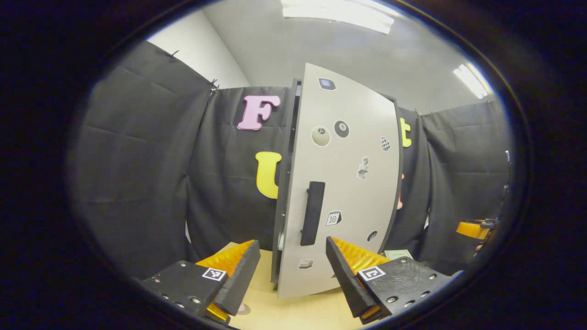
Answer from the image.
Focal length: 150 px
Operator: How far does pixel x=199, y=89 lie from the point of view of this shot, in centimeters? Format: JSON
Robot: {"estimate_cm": 94.8}
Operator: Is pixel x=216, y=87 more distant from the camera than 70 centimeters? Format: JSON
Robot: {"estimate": true}
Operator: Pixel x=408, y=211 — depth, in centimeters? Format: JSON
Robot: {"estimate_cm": 73.9}
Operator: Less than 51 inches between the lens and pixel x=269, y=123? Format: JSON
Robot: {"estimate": true}
